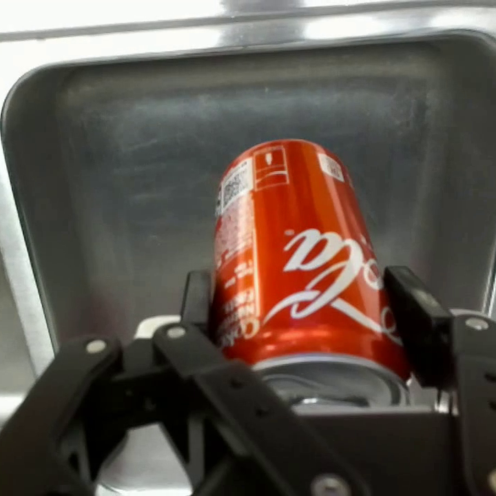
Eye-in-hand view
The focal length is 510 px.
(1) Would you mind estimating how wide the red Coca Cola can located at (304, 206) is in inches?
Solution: That'd be about 1.9 inches.
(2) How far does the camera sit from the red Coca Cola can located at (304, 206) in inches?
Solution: Its depth is about 5.8 inches.
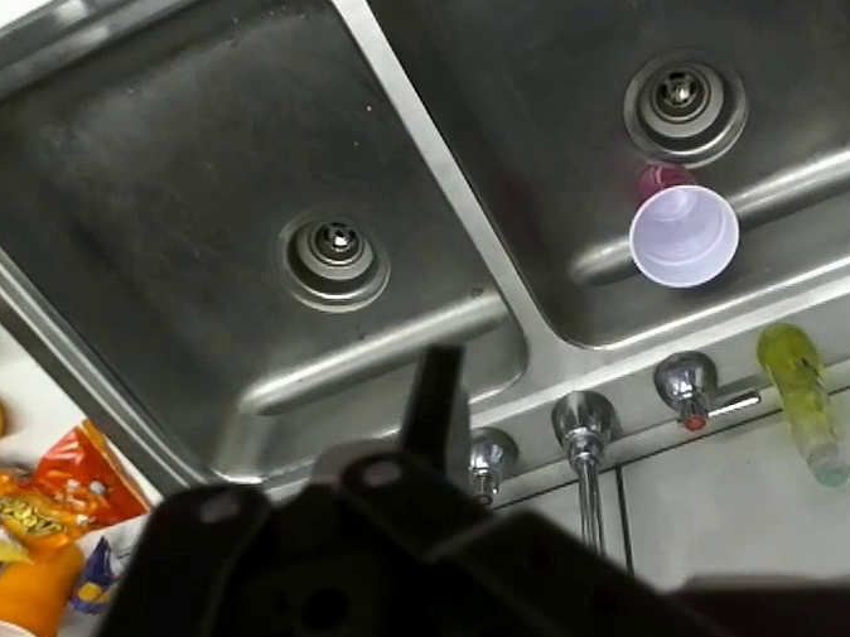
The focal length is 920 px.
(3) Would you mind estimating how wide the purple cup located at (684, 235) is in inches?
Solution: That'd be about 3.7 inches.
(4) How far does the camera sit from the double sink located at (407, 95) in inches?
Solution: Its depth is about 27.0 inches.
